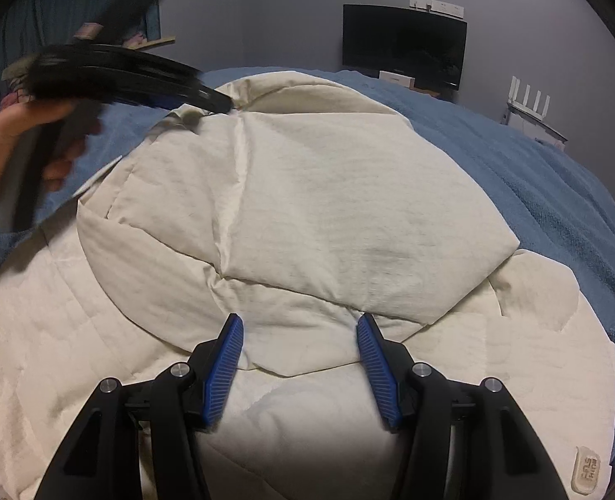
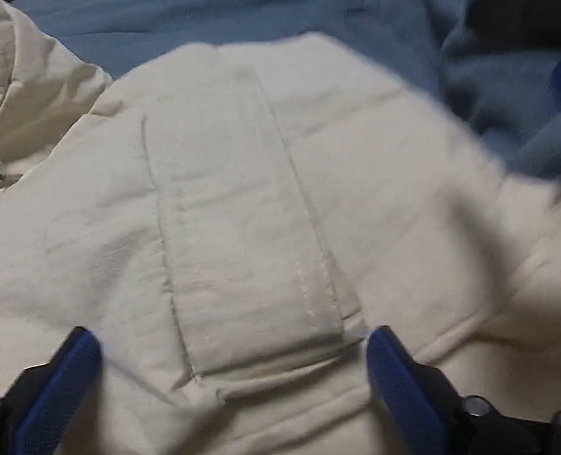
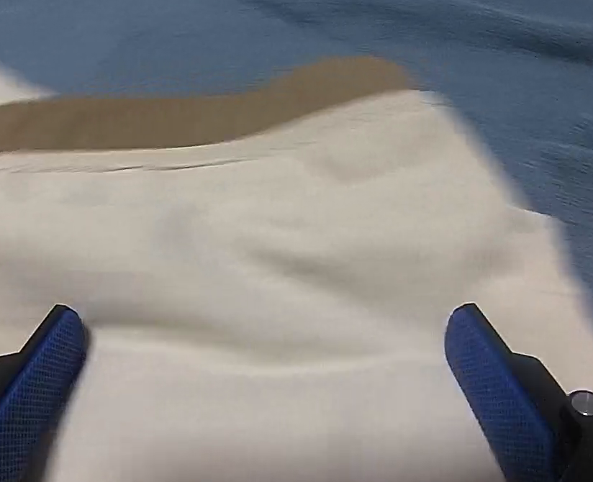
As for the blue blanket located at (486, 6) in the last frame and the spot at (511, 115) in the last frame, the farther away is the blue blanket located at (486, 6) in the last frame.
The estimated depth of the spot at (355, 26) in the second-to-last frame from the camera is 0.283 metres.
